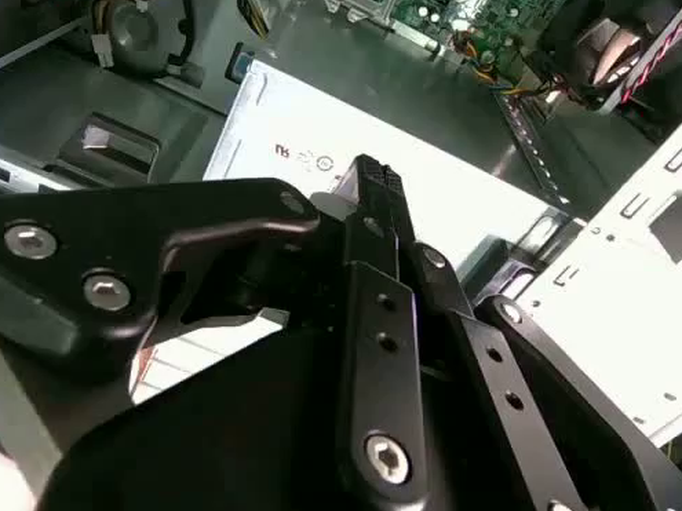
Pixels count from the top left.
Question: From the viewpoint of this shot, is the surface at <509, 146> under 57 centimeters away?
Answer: Yes

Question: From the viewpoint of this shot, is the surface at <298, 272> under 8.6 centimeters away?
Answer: No

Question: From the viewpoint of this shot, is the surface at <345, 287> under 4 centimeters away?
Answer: No

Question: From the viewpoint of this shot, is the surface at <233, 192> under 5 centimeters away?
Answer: No

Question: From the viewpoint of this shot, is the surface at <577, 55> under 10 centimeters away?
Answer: No

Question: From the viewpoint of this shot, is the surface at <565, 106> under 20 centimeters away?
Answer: No

